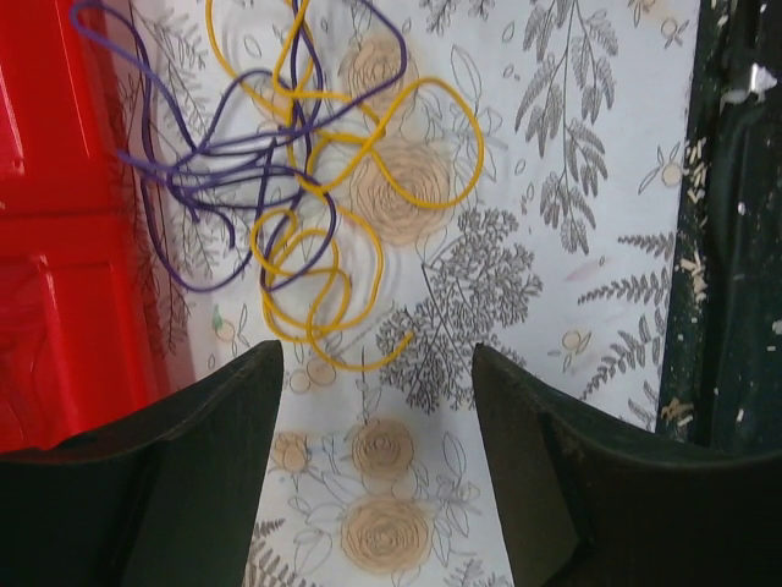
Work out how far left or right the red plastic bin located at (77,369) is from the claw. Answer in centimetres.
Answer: 9.5 left
